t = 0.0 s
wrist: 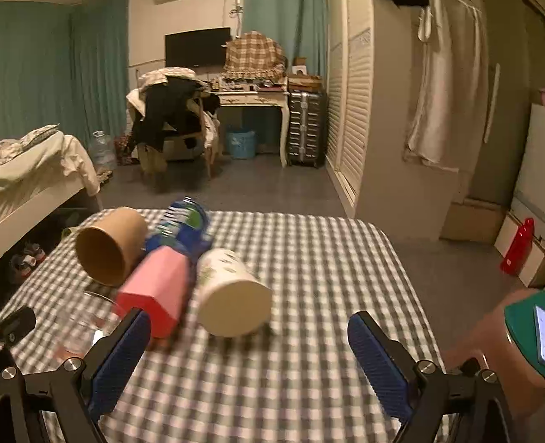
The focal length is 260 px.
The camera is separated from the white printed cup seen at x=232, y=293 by 220 millimetres.
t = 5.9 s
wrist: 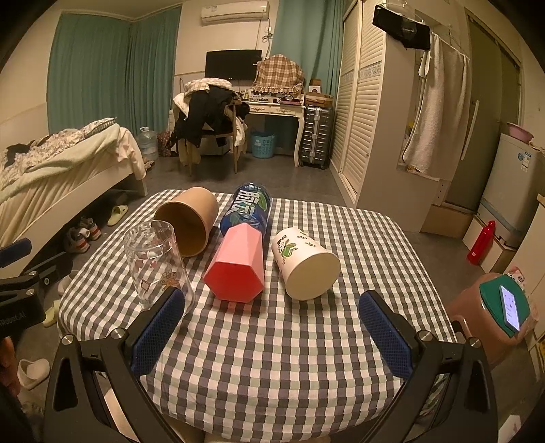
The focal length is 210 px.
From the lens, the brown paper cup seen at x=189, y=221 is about 345 millimetres away.
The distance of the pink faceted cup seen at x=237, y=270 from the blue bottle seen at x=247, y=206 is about 115 millimetres.
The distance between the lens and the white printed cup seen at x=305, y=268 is 223 millimetres.
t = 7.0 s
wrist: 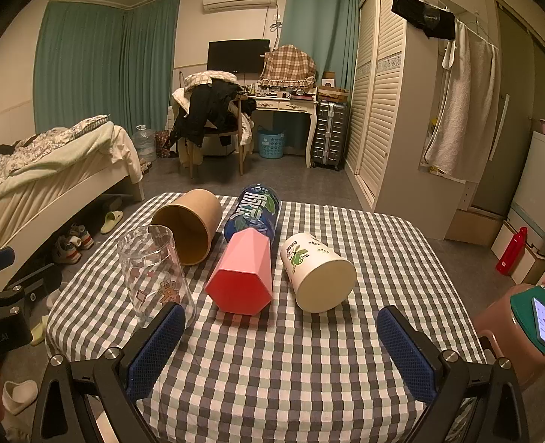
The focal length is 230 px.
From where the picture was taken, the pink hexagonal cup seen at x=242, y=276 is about 210 millimetres away.
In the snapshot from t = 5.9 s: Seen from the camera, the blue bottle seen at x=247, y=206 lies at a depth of 300 millimetres.
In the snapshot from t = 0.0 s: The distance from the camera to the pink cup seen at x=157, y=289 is 215 millimetres.
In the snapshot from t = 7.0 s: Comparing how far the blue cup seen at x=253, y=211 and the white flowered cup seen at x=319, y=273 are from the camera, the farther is the blue cup.
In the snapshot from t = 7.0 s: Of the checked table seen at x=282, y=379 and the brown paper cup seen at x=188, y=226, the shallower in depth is the checked table.
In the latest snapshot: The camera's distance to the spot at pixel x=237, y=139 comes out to 2495 millimetres.
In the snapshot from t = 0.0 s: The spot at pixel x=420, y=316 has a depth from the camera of 268 millimetres.
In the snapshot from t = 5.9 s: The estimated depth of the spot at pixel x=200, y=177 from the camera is 1900 millimetres.
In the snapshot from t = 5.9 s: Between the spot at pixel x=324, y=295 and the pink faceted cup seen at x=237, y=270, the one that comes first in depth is the pink faceted cup seen at x=237, y=270.
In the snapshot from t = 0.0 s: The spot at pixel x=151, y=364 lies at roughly 198 millimetres from the camera.
